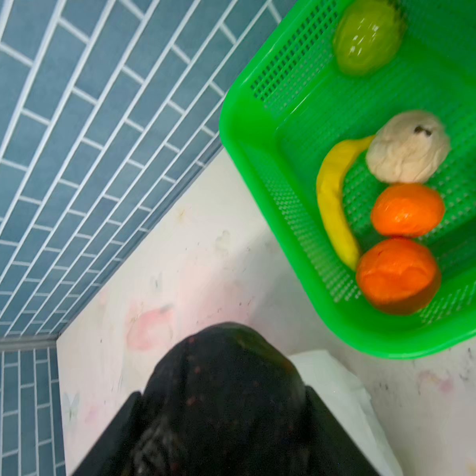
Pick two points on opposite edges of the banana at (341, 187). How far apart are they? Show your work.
Physical span: about 12.9 cm
Opposite edges: (334, 249), (347, 140)
Apparent span = sqrt((347 - 334)^2 + (249 - 140)^2) = 110 px
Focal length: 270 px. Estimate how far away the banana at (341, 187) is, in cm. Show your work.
Distance from the camera = focal length * physical span / apparent span = 270 * 12.9 / 110 = 31.7 cm
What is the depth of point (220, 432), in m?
0.07
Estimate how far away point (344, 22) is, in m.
0.31
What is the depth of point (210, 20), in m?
0.37
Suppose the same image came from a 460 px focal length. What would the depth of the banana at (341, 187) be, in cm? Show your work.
Distance from the camera = focal length * physical span / apparent span = 460 * 12.9 / 110 = 53.9 cm
